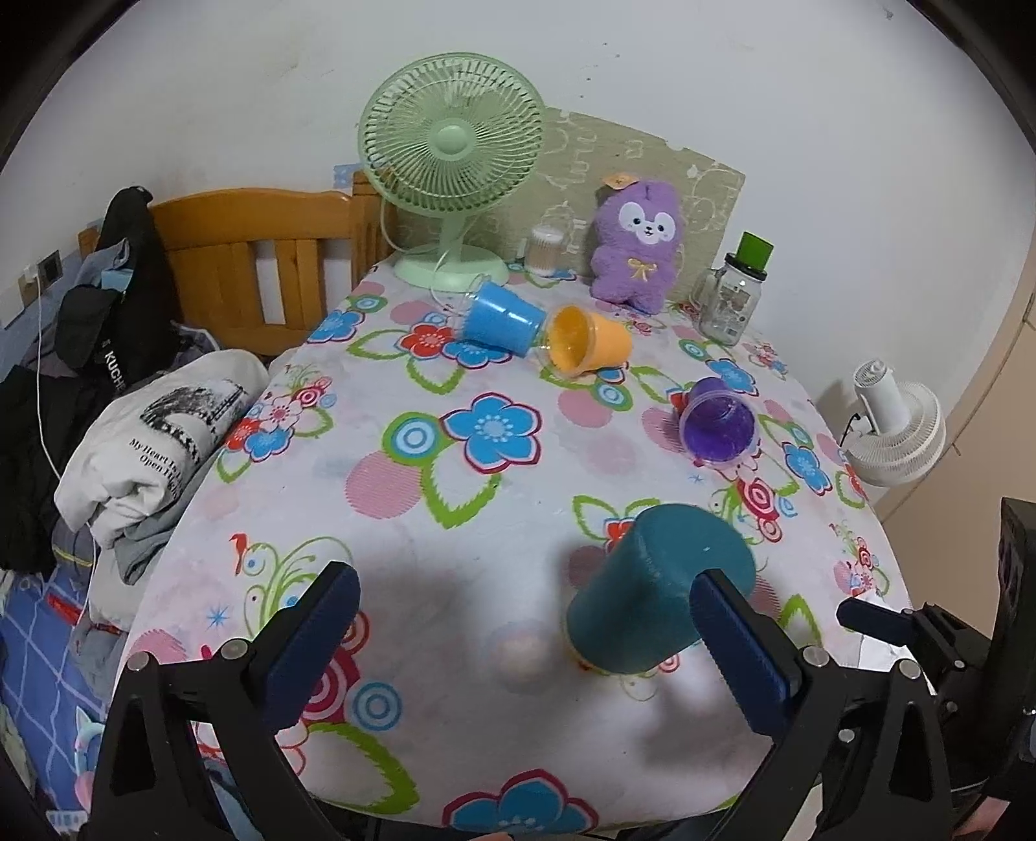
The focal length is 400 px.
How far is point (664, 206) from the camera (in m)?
0.508
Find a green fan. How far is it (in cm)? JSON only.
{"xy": [451, 132], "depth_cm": 31.8}
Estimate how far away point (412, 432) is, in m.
0.312
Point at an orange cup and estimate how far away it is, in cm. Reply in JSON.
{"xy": [609, 339], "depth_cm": 38.0}
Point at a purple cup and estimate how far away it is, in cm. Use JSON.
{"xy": [717, 422], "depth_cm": 39.2}
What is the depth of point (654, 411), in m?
0.395
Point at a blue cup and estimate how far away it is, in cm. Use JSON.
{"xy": [627, 620], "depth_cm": 16.0}
